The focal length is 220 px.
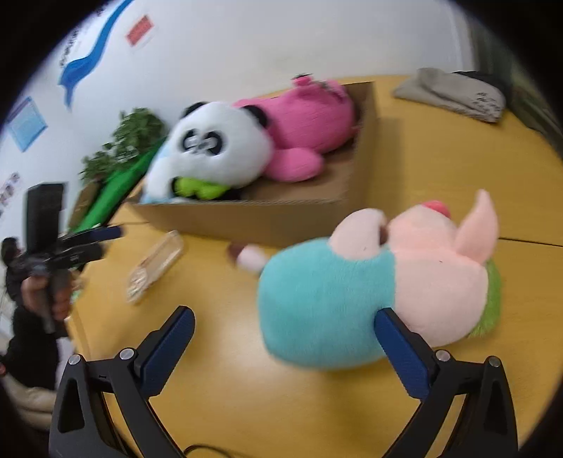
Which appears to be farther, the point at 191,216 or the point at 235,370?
the point at 191,216

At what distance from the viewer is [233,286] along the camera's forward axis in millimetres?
239

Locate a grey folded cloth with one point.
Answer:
[454, 91]

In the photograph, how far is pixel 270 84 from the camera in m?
0.781

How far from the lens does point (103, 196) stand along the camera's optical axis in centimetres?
104.0

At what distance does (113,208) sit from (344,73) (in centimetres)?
131.3

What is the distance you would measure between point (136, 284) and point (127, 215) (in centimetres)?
37.2

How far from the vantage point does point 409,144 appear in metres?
0.269

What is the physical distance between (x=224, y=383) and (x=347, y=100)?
0.405 m

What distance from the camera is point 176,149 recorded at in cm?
24.8

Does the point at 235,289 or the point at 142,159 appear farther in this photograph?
the point at 142,159

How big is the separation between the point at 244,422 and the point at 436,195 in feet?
1.010

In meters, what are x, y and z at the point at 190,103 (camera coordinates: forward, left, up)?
(0.956, 0.517, 0.782)

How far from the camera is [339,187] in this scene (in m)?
0.265

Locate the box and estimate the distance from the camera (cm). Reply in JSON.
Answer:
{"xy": [281, 215], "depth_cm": 18.9}

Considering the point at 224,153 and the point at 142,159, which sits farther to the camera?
the point at 142,159

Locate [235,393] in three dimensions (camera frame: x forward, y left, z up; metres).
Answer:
(0.163, 0.044, -0.140)

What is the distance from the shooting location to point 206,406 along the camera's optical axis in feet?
0.526

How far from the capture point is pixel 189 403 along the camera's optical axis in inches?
6.57
